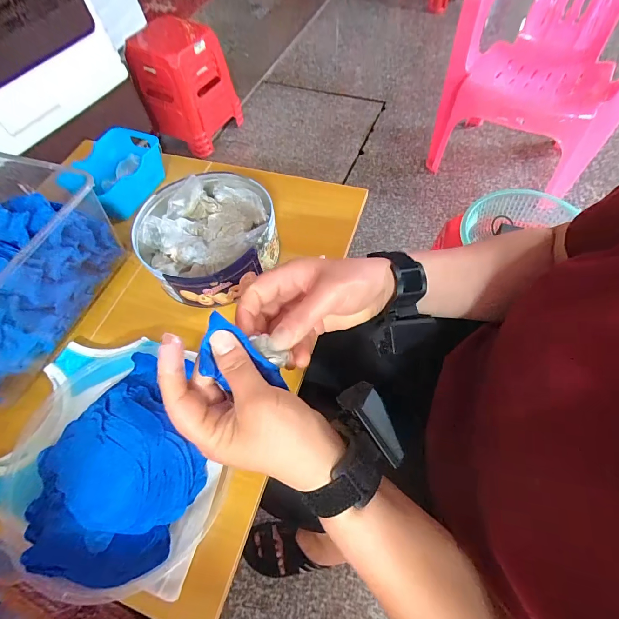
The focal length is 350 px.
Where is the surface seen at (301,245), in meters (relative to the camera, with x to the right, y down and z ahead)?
(-0.012, -0.101, 0.541)

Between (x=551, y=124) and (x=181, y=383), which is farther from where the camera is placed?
(x=551, y=124)

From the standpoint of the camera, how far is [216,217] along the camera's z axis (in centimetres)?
50.3

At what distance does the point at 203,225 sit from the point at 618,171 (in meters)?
1.351

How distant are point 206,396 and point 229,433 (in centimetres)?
3.5

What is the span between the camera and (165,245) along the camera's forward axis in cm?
50.7

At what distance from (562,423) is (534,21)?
4.233ft

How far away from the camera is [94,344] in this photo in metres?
0.466

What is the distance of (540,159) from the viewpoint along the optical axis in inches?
46.11

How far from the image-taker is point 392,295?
0.315 m

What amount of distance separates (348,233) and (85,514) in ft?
1.519

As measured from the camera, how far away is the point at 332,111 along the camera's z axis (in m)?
1.398

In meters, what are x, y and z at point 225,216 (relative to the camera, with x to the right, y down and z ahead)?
(-0.121, -0.134, 0.498)

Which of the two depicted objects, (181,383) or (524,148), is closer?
(181,383)

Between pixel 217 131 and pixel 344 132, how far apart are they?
497 millimetres

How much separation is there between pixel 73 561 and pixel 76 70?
115.9 cm

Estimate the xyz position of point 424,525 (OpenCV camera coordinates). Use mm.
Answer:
(87, 163, 261)

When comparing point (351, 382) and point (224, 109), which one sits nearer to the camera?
point (351, 382)

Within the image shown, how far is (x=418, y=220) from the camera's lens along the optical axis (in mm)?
1121

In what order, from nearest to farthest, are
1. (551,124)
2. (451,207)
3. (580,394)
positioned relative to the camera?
(580,394) < (551,124) < (451,207)

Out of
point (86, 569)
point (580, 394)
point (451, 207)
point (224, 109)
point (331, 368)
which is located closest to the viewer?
point (580, 394)

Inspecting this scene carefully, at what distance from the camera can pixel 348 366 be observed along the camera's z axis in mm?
497

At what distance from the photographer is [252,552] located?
70.4 centimetres
